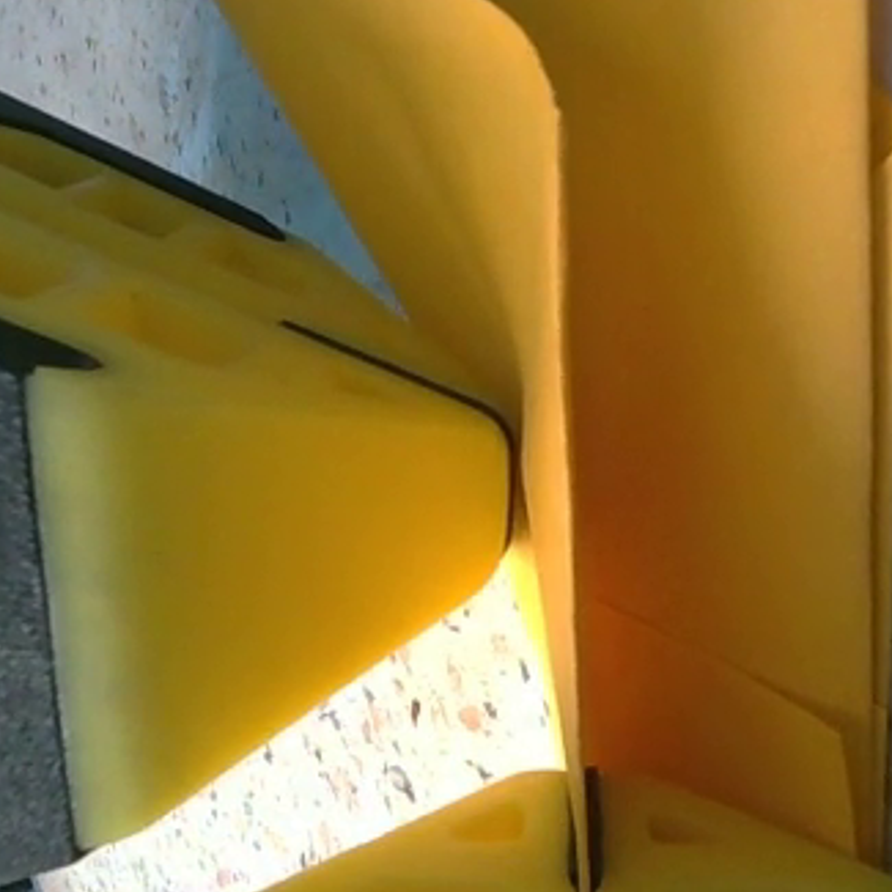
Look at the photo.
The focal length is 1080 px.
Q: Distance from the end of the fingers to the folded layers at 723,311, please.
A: 4.7 centimeters
